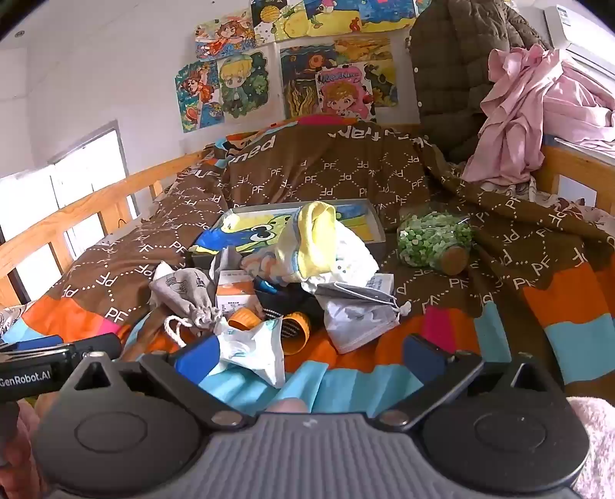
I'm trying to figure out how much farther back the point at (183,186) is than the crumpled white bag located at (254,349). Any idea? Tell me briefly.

Roughly 0.559 m farther from the camera.

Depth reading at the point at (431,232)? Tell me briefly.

I'd say 0.432 m.

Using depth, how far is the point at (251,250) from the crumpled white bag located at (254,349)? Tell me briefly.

About 0.326 m, straight-line.

